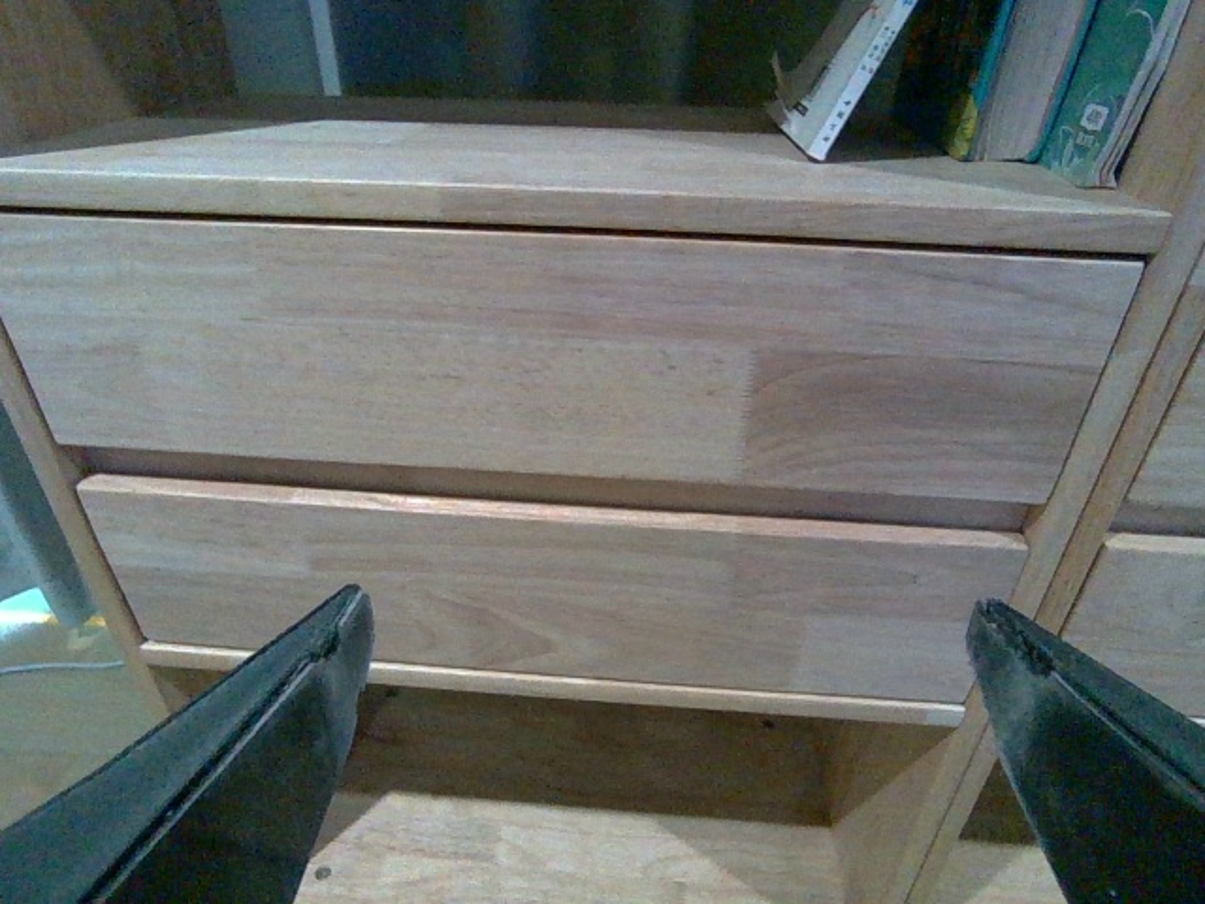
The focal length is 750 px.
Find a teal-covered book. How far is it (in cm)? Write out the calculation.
Pixel: (1055, 80)
Opposite edges: (994, 67), (1056, 89)
Size in the image = sqrt((1056 - 994)**2 + (89 - 67)**2) = 66 px
Physical size ~ 3.5 cm
Distance from the camera = focal length * physical size / size in the image = 750 * 3.5 / 66 = 39.8 cm
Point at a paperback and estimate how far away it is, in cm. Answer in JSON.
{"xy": [846, 78], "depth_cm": 38.4}
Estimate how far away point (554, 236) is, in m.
0.34
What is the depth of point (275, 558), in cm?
46.2
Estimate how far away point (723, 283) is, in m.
0.34
